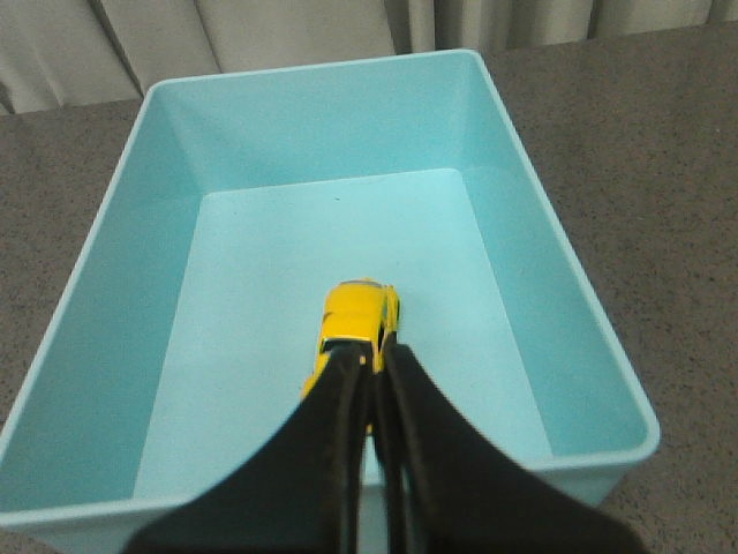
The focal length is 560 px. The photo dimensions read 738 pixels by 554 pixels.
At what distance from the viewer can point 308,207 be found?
45.6cm

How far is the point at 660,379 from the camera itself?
325mm

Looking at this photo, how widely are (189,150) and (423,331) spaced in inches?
9.26

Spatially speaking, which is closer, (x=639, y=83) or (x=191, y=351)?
(x=191, y=351)

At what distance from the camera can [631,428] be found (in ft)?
0.68

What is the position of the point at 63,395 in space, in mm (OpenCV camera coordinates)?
(-133, 63, 249)

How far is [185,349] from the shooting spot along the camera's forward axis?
1.190 feet

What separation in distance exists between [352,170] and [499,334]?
194mm

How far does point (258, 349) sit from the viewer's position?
0.36 meters

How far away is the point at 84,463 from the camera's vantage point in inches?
10.05

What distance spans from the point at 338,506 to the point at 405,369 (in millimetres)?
45

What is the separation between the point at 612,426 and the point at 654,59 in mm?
497

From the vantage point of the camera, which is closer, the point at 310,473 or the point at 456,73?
the point at 310,473

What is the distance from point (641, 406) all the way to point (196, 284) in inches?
11.80

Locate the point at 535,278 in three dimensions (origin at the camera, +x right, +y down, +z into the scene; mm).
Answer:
(89, 15, 304)

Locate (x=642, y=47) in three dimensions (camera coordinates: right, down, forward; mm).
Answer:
(293, -218, 612)

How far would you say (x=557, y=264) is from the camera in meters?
0.27

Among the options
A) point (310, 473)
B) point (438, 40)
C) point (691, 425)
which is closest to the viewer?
point (310, 473)

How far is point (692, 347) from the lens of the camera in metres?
0.34

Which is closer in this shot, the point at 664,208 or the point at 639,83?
the point at 664,208

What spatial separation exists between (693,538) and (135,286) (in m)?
0.32

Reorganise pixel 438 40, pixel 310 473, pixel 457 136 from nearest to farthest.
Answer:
pixel 310 473
pixel 457 136
pixel 438 40

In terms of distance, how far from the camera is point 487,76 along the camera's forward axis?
385mm
